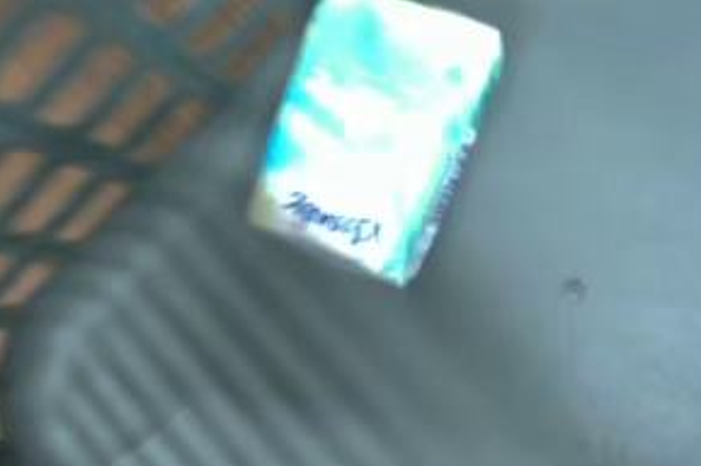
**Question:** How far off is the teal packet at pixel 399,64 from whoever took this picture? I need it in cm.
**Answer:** 22.1 centimetres

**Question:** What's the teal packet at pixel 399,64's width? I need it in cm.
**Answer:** 5.5 centimetres

